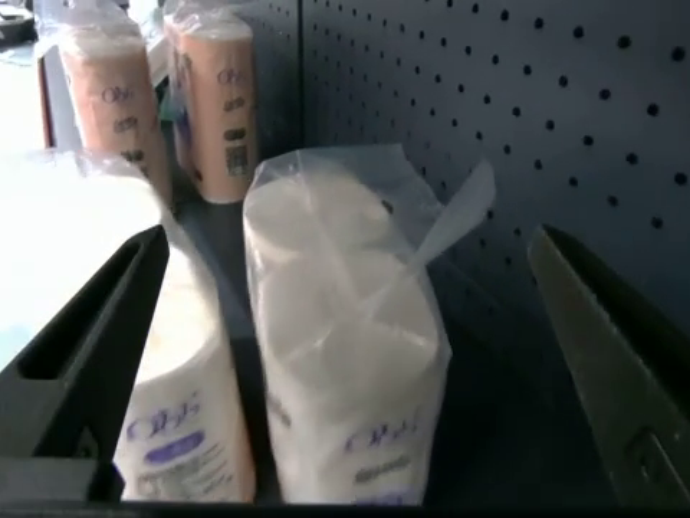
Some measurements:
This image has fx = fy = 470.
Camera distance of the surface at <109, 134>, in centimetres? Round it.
Maybe 40 cm.

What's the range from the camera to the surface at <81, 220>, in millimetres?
Close to 220 mm.

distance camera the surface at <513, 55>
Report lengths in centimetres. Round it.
It's roughly 29 cm from the lens.

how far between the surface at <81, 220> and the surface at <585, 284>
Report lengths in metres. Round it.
That's roughly 0.22 m.

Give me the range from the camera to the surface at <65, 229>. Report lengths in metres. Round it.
0.21 m.

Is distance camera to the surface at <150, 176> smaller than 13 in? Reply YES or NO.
NO

